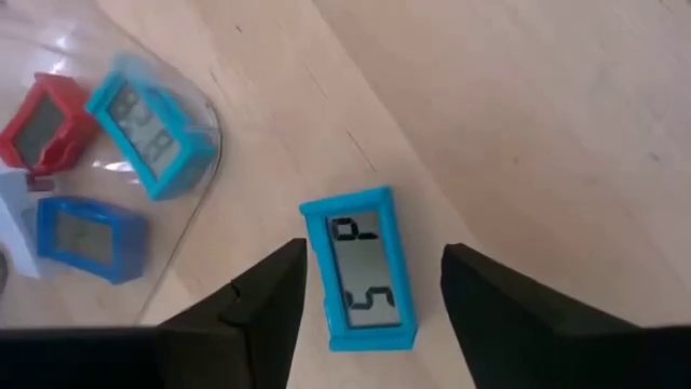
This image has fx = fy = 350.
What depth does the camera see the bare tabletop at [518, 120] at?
about 12.3 cm
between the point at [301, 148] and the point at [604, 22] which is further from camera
the point at [301, 148]
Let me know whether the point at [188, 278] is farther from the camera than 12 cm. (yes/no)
yes
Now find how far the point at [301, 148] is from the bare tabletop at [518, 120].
about 8.6 cm
